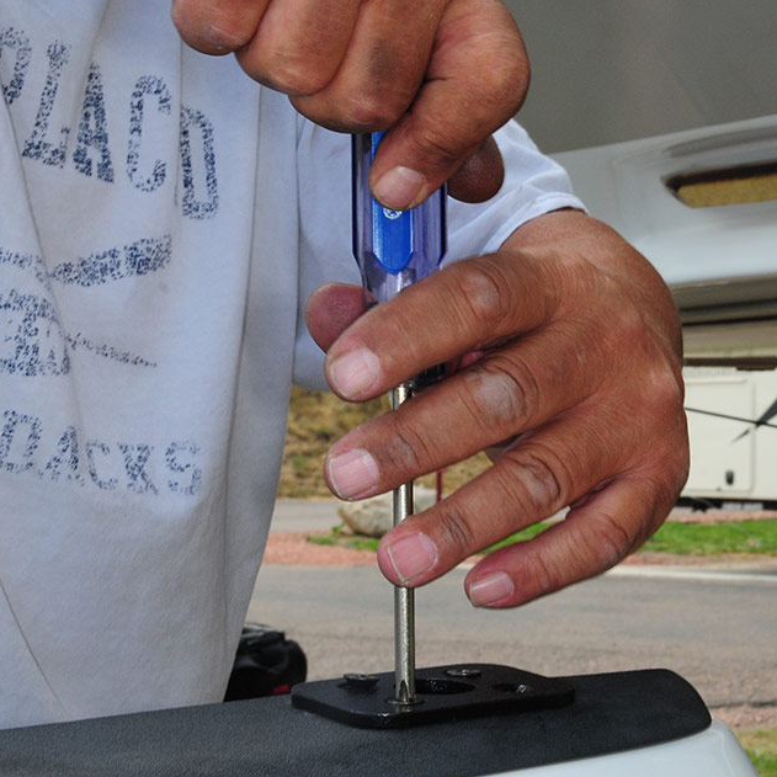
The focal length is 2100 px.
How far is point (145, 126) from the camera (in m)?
1.163
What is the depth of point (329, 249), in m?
1.262
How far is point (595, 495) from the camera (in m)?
0.963
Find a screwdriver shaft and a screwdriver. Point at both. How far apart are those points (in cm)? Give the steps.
Screwdriver shaft: at (403, 591), depth ≈ 88.0 cm
Screwdriver: at (388, 276), depth ≈ 90.7 cm
Gap in the image plane ≈ 13.4 cm
Depth gap = 90.7 − 88.0 = 2.7 cm
Total distance = √(gap in the image plane² + depth gap²) = √(13.4² + 2.7²) = 13.7 cm
